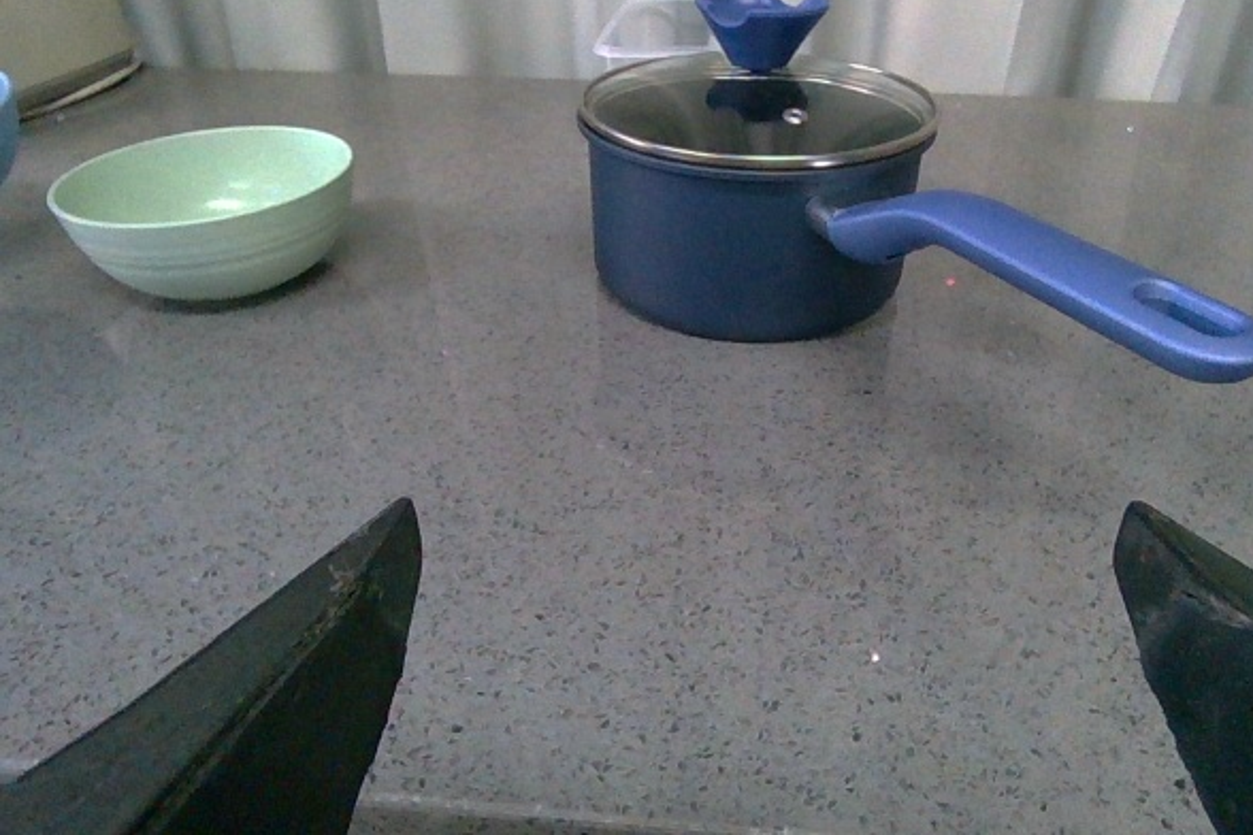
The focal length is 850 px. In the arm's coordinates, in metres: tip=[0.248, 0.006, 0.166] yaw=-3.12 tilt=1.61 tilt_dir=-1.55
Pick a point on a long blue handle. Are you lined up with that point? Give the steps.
Long blue handle: pixel (1196, 335)
Where the gripper would land, going straight down: below the picture
Offset right in the picture ≈ 0.122 m
Offset up in the picture ≈ 0.112 m
Picture right, in the arm's axes = (cos(yaw), sin(yaw)) = (cos(-3.12), sin(-3.12)) = (-1.000, -0.022)
Picture up, in the arm's axes = (-sin(yaw), cos(yaw)) = (0.022, -1.000)
Move = offset right × picture right + offset up × picture up = 0.122 × (-1.000, -0.022) + 0.112 × (0.022, -1.000) = (-0.120, -0.115) m
Goal = tip + move = (0.248, 0.006) + (-0.120, -0.115) = (0.128, -0.109) m
Length of the move = √((-0.120)² + (-0.115)²) = 0.166 m
Lined up (within 0.02 m)? 0.166 ≥ 0.02, so no
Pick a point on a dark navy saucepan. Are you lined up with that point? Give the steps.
Dark navy saucepan: pixel (759, 211)
Where the gripper would land, going straight down: below the picture
Offset right in the picture ≈ 0.023 m
Offset up in the picture ≈ 0.259 m
Picture right, in the arm's axes = (cos(yaw), sin(yaw)) = (cos(-3.12), sin(-3.12)) = (-1.000, -0.022)
Picture up, in the arm's axes = (-sin(yaw), cos(yaw)) = (0.022, -1.000)
Move = offset right × picture right + offset up × picture up = 0.023 × (-1.000, -0.022) + 0.259 × (0.022, -1.000) = (-0.017, -0.260) m
Goal = tip + move = (0.248, 0.006) + (-0.017, -0.260) = (0.231, -0.254) m
Length of the move = √((-0.017)² + (-0.260)²) = 0.261 m
Lined up (within 0.02 m)? 0.261 ≥ 0.02, so no
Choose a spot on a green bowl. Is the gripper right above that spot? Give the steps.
Green bowl: pixel (243, 239)
Where the gripper would land, going straight down: below the picture
Offset right in the picture ≈ -0.208 m
Offset up in the picture ≈ 0.278 m
Picture right, in the arm's axes = (cos(yaw), sin(yaw)) = (cos(-3.12), sin(-3.12)) = (-1.000, -0.022)
Picture up, in the arm's axes = (-sin(yaw), cos(yaw)) = (0.022, -1.000)
Move = offset right × picture right + offset up × picture up = -0.208 × (-1.000, -0.022) + 0.278 × (0.022, -1.000) = (0.214, -0.273) m
Goal = tip + move = (0.248, 0.006) + (0.214, -0.273) = (0.462, -0.267) m
Length of the move = √(0.214² + (-0.273)²) = 0.347 m
Lined up (within 0.02 m)? 0.347 ≥ 0.02, so no
